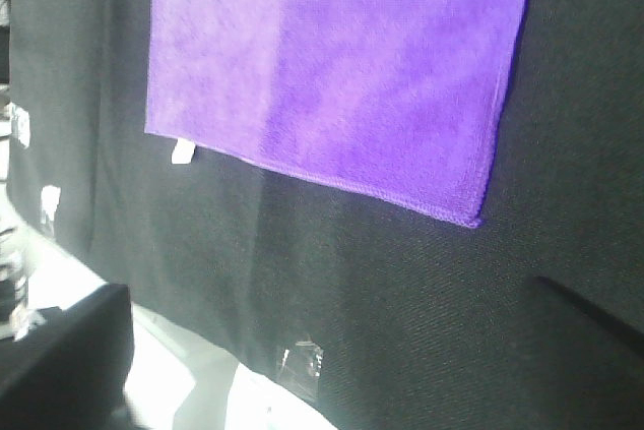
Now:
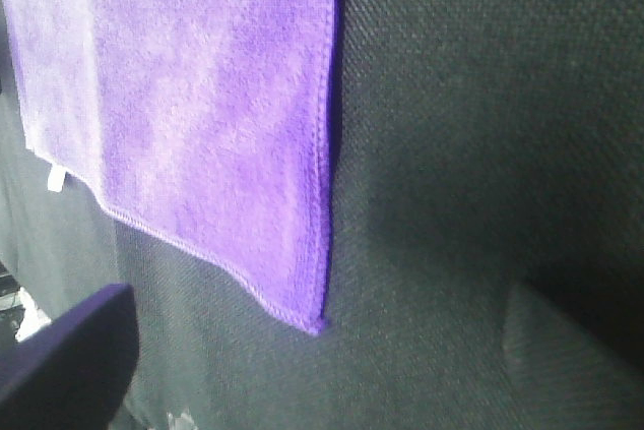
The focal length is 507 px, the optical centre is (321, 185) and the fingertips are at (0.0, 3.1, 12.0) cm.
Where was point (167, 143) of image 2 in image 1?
[338, 106]
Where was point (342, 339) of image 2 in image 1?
[496, 231]
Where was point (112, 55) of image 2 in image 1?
[295, 42]
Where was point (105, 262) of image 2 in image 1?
[226, 222]
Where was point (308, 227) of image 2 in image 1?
[479, 148]
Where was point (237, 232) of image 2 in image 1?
[400, 166]
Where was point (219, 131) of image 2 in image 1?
[400, 90]
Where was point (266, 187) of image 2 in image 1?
[440, 126]
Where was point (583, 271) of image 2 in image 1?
out of view
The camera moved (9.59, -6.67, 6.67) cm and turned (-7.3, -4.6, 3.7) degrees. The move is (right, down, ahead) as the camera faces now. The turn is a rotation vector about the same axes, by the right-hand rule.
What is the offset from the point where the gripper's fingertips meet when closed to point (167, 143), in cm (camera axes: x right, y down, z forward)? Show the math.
Match in image 1: (338, 106)
Lens distortion: small
With the camera's turn undone = (338, 106) rotated by (7.3, 4.6, -3.7) degrees = (373, 35)
Shift in x = 373 - 167 = 206 px
Pixels from centre = 373 - 321 = 52 px
Depth = (focal length * move right - pixels from centre * move ahead) / shift = (507 * 9.59 - 52 * 6.67) / 206 = (4862.13 - 346.84) / 206 = 4515.29 / 206 = 21.9 cm
Right of the camera = (x - centre x) * depth / focal length = (167 - 321) * 21.9 / 507 = -6.7 cm
Down from the camera = (y - centre y) * depth / focal length = (143 - 185) * 21.9 / 507 = -1.8 cm
Offset = (right, down, depth) - fingertips = (-6.7, -1.8, 21.9) - (0.0, 3.1, 12.0) = (-6.7, -4.9, 9.9) cm
Would closing now pinch that exact spot? no
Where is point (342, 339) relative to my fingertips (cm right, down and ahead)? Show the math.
Match in image 1: (496, 231)
Lens distortion: small
With the camera's turn undone = (496, 231) rotated by (7.3, 4.6, -3.7) degrees = (543, 154)
Shift in x = 543 - 342 = 201 px
Pixels from centre = 543 - 321 = 222 px
Depth = (focal length * move right - pixels from centre * move ahead) / shift = (507 * 9.59 - 222 * 6.67) / 201 = (4862.13 - 1480.74) / 201 = 3381.39 / 201 = 16.8 cm
Right of the camera = (x - centre x) * depth / focal length = (342 - 321) * 16.8 / 507 = 0.7 cm
Down from the camera = (y - centre y) * depth / focal length = (339 - 185) * 16.8 / 507 = 5.1 cm
Offset = (right, down, depth) - fingertips = (0.7, 5.1, 16.8) - (0.0, 3.1, 12.0) = (0.7, 2.0, 4.8) cm
Would closing now pinch that exact spot? no
